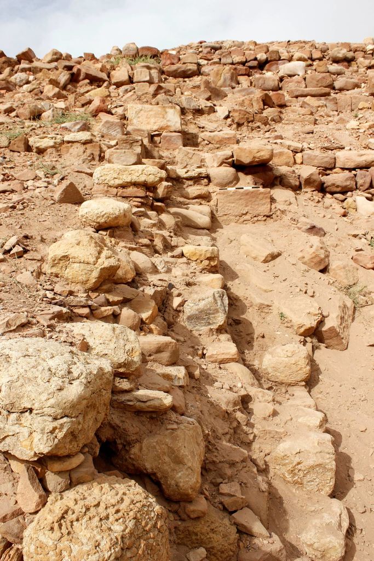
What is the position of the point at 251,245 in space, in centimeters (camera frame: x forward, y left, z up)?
(545, -80, 44)

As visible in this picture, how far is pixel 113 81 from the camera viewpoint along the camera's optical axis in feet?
29.7

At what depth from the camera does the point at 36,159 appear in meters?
6.08

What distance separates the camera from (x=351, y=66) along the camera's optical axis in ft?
35.3

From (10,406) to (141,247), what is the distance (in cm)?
290

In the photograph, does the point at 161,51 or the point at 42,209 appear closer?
the point at 42,209

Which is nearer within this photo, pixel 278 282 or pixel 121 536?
pixel 121 536

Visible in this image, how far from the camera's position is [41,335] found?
254cm

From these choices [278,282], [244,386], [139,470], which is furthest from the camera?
[278,282]

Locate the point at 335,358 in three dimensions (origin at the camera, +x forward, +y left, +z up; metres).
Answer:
(4.48, -1.52, -0.79)

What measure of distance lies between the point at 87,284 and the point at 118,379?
44.0 inches

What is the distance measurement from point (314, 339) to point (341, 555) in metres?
2.25

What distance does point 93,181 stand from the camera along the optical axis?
18.1 ft

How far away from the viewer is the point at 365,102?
30.3 ft

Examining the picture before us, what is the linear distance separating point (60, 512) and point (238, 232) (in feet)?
15.3

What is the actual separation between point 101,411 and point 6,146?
212 inches

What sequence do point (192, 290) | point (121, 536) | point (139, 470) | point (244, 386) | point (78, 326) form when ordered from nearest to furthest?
point (121, 536), point (139, 470), point (78, 326), point (244, 386), point (192, 290)

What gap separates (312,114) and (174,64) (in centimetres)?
347

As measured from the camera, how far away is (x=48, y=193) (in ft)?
16.8

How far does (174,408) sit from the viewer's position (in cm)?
265

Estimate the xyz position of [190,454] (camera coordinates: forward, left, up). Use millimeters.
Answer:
(2357, -21, -936)

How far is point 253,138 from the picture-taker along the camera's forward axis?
8.15 metres
